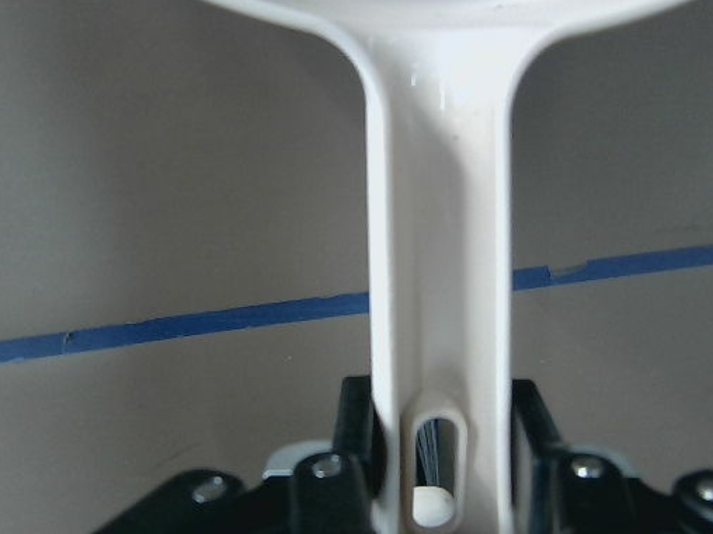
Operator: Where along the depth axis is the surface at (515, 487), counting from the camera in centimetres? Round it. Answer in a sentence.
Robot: From where the picture was taken, the surface at (515, 487) is about 14 cm away.
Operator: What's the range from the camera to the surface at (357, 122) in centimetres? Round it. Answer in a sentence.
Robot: The scene depth at the surface at (357, 122) is 23 cm.
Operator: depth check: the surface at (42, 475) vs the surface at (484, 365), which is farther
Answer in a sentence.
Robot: Ranking the surface at (42, 475) and the surface at (484, 365) by depth, the farther comes out as the surface at (42, 475).
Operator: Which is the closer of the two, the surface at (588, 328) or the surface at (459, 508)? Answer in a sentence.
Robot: Checking the surface at (588, 328) against the surface at (459, 508), the one with less depth is the surface at (459, 508).
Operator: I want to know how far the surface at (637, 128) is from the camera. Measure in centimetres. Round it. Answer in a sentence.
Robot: Along the camera's viewing axis, the surface at (637, 128) is 24 cm out.
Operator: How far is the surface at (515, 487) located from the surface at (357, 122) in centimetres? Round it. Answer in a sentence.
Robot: Going straight from the surface at (515, 487) to the surface at (357, 122) covers 14 cm.
